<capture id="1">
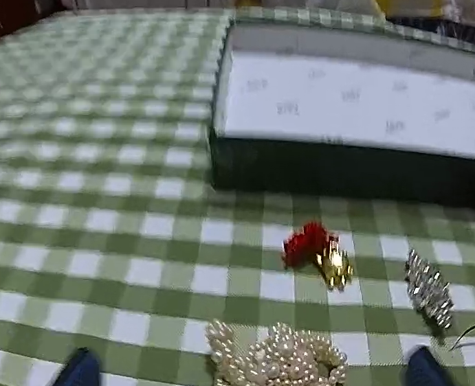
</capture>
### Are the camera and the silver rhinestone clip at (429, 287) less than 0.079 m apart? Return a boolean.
false

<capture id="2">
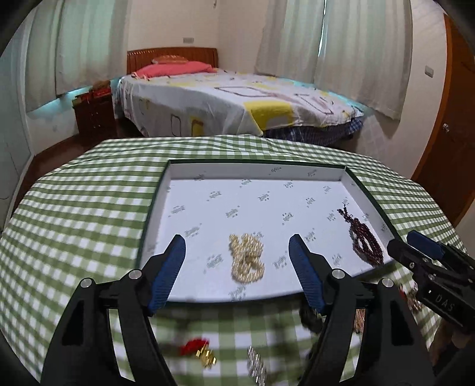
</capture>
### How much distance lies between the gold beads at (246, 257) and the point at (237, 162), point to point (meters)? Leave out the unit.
0.156

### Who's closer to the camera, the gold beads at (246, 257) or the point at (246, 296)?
point at (246, 296)

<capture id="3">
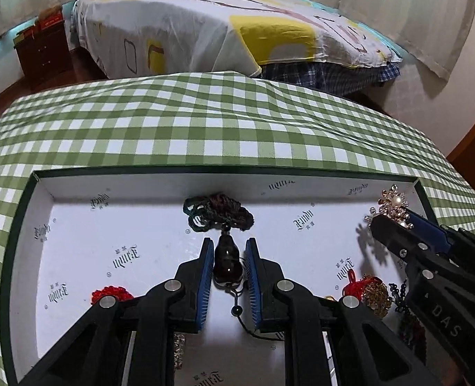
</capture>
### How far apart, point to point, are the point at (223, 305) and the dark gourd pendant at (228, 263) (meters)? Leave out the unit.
0.026

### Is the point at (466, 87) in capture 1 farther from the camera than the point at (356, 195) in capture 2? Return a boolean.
true

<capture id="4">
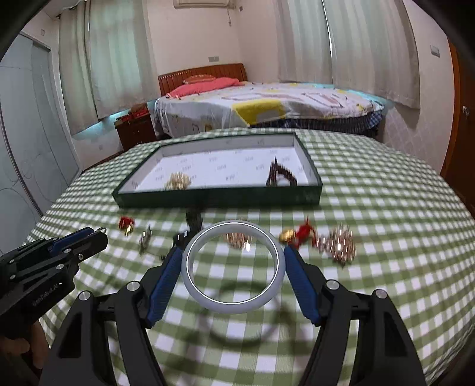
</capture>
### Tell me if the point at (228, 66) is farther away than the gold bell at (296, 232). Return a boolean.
true

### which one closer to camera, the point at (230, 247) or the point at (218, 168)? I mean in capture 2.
point at (230, 247)

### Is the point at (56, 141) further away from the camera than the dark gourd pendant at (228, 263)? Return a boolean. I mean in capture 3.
true

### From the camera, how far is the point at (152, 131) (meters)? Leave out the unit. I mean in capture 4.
1.968

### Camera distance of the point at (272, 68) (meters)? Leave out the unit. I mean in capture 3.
0.340

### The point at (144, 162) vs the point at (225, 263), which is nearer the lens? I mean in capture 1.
point at (225, 263)

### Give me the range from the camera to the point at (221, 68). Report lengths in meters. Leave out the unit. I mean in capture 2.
2.296

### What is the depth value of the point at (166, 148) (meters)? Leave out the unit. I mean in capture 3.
0.164

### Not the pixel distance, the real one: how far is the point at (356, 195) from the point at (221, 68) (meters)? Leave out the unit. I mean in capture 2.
2.777

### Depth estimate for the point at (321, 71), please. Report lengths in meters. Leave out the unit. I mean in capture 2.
1.328

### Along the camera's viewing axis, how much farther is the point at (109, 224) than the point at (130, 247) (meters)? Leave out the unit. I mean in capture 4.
0.044

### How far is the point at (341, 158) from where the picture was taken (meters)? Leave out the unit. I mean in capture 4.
0.326

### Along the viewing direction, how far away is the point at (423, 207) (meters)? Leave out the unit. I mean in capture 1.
0.218

